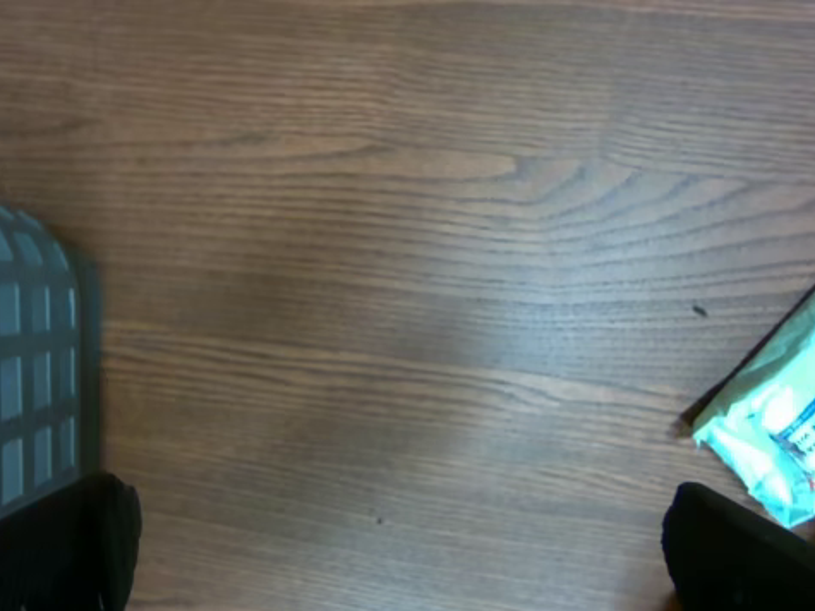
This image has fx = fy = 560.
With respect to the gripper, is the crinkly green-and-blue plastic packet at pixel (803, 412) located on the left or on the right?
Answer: right
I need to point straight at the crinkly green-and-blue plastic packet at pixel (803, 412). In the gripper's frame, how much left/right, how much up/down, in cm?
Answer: 21.0 right, 10.0 down
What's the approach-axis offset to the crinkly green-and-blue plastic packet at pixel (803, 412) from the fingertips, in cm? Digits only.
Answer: 16.1
